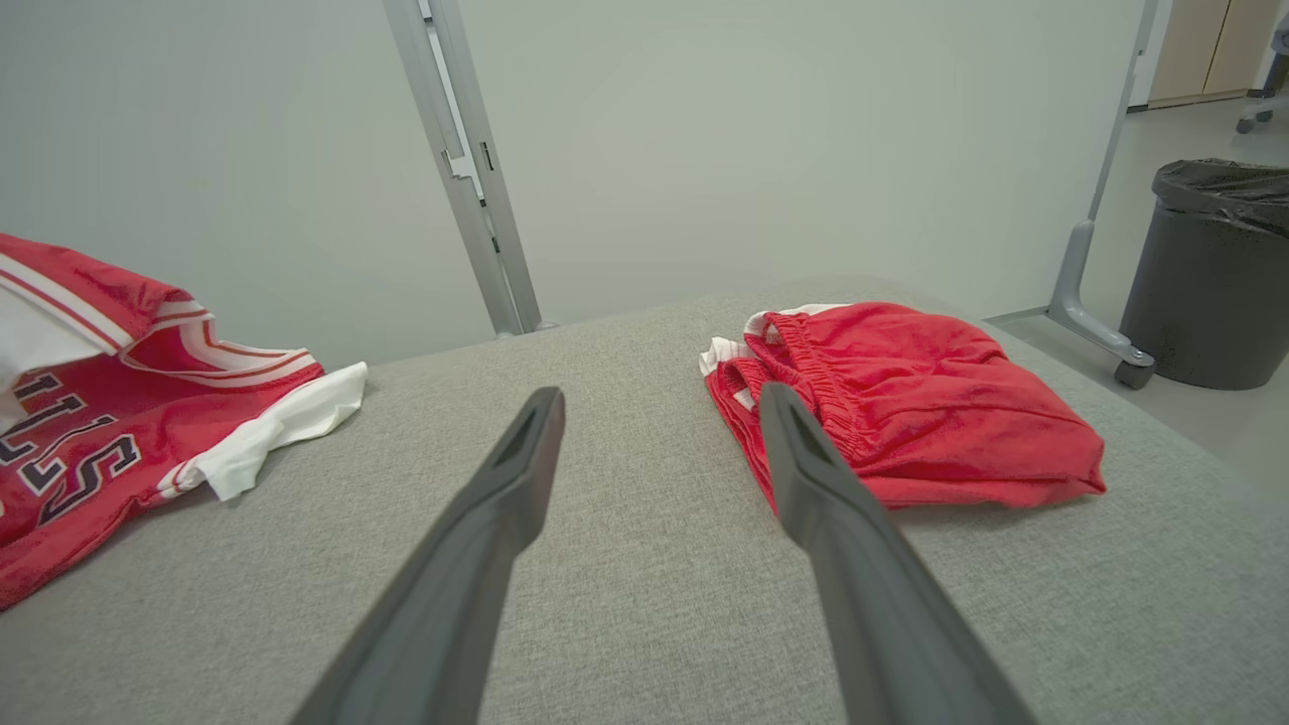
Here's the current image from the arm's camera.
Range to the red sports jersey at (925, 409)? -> Its depth is about 22.2 centimetres.
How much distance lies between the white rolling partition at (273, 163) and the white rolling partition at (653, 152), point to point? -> 48.3 centimetres or so.
